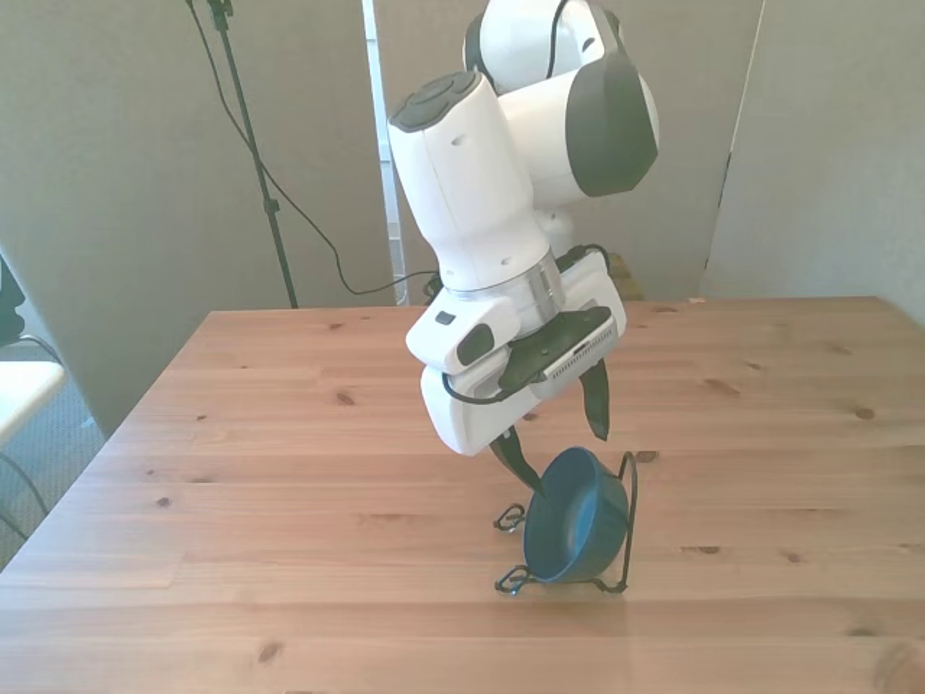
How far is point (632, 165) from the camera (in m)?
0.42
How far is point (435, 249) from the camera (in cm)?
41.5
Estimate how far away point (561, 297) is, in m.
0.44
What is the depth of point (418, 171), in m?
0.37
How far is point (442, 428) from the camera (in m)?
0.45
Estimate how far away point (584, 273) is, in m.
0.47
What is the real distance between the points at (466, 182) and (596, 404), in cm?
25.7
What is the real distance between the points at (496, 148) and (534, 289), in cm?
10.3
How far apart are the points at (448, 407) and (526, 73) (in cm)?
37.7
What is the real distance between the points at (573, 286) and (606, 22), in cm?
24.1
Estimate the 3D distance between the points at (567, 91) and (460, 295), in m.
0.17
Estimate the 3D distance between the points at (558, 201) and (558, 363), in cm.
13.3
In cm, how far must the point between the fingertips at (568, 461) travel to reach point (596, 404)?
6.3
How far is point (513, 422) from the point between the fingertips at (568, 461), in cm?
9.9
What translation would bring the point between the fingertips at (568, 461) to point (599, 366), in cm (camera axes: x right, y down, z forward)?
2.3, -9.3, -2.6
